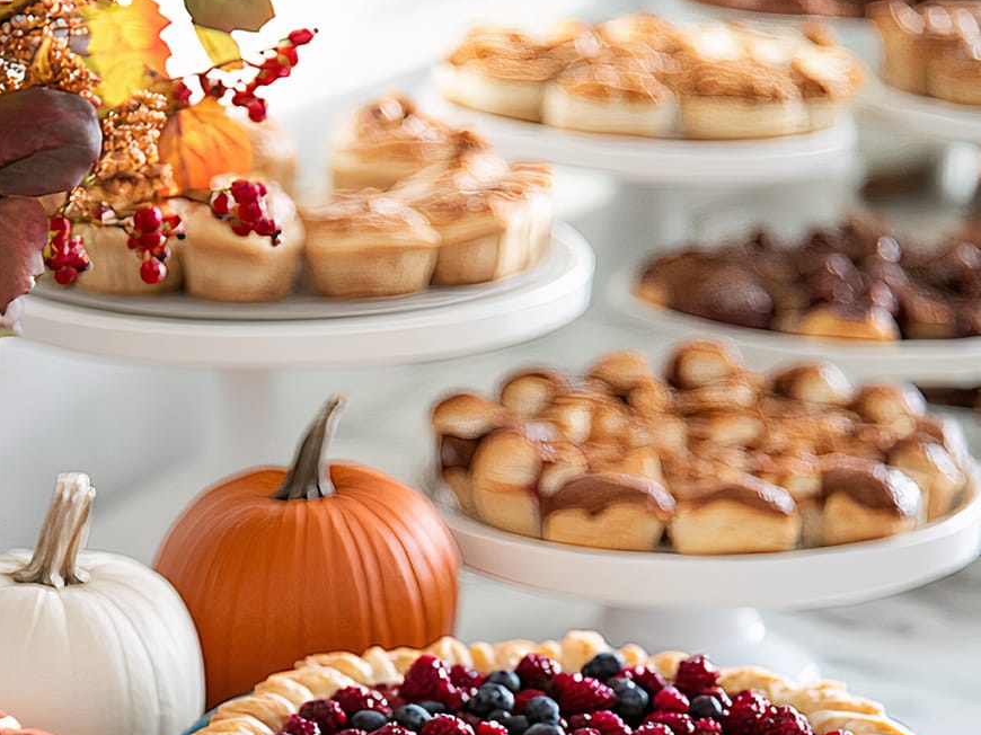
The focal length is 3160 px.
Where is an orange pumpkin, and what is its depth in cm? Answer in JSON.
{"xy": [308, 566], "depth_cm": 144.6}
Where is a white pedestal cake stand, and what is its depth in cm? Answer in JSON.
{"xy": [312, 327], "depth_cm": 142.9}
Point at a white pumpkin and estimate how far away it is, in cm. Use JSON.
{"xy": [63, 648], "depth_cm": 132.0}
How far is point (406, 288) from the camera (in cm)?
149.1
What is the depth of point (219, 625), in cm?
145.9
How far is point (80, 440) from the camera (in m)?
1.70
